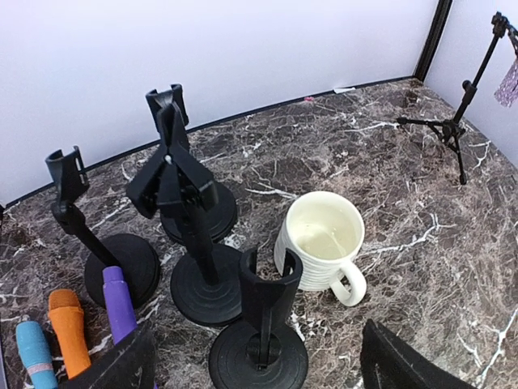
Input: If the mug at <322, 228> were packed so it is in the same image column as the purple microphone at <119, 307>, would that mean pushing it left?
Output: yes
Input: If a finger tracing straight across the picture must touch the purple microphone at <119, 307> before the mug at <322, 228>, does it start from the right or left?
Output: left
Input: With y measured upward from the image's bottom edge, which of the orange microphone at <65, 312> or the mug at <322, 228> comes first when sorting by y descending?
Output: the mug
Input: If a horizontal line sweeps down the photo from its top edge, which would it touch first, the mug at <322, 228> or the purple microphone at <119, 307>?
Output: the mug
